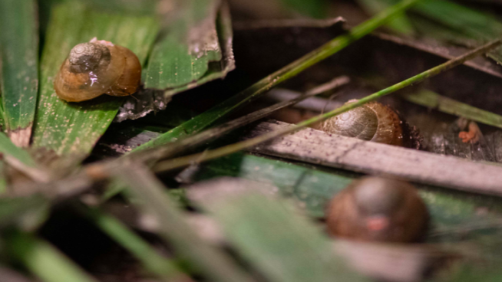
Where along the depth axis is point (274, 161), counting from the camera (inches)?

2.7 in

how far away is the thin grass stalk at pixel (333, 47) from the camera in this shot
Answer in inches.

3.0 in

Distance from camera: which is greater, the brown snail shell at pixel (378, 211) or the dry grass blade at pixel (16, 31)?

The dry grass blade

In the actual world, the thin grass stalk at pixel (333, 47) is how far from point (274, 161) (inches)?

0.7 in

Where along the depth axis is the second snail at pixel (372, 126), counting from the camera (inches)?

2.8 in

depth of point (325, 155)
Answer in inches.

2.7 in

